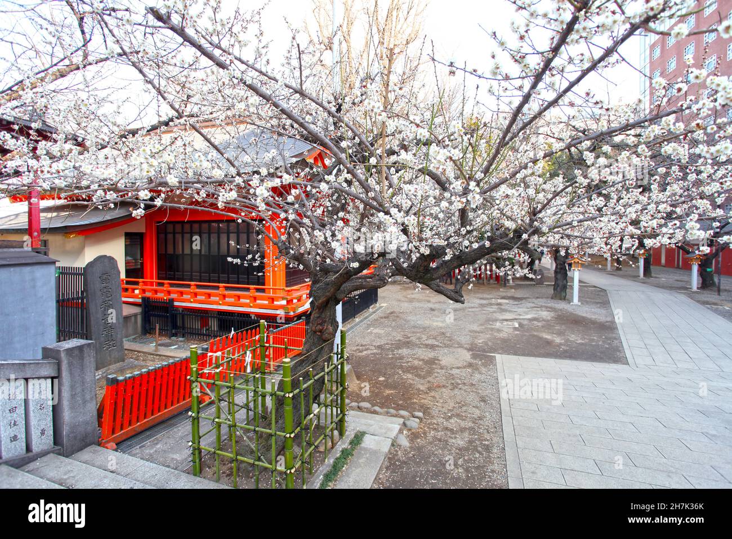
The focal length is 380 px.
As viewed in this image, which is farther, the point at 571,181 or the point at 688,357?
the point at 688,357

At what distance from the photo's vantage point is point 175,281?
13.2 metres

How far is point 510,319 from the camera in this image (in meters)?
14.7

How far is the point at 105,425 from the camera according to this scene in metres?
5.11

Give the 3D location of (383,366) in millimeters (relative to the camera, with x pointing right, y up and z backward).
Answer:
(437, -2391, -9375)

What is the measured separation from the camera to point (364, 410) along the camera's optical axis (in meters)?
6.74

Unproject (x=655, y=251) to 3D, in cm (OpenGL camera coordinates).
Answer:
(2790, 171, -3675)

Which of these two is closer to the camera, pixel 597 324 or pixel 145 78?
pixel 145 78

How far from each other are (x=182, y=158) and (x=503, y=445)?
6165 millimetres

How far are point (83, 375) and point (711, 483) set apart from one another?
780cm

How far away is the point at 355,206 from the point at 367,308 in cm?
902

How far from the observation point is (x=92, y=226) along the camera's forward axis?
444 inches

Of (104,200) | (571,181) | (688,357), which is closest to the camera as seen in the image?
(571,181)

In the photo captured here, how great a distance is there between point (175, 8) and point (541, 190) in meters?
7.40

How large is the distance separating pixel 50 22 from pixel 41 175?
6.30 feet

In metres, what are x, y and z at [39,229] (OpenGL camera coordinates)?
(-7.16, 0.87, -8.34)

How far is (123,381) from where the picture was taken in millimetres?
5367

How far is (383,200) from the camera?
178 inches

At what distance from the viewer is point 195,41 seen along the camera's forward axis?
11.4 ft

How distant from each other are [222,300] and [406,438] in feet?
24.2

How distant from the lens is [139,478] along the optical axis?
14.0ft

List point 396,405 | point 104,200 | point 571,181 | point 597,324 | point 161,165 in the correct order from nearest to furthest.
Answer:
point 161,165 → point 571,181 → point 104,200 → point 396,405 → point 597,324

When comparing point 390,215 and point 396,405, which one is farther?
point 396,405
